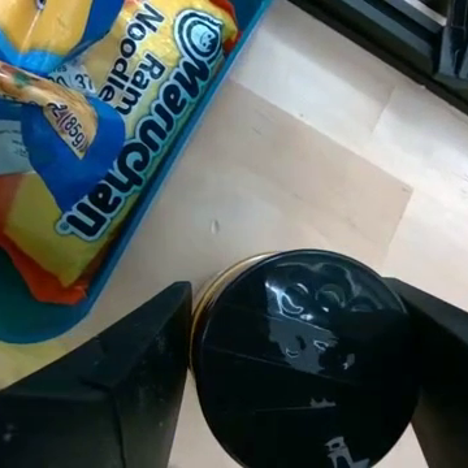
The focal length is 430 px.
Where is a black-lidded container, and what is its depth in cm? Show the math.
Position in the image: (303, 359)
Opposite edges: (191, 358), (416, 358)
Apparent span = 416 − 191 = 225 px
Actual span ≈ 4.5 cm
Distance = focal length × actual span ÷ apparent span = 430 × 4.5 ÷ 225 = 8.6 cm
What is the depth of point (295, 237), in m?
0.199
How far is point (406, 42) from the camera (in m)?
0.202
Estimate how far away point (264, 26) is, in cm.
20.7
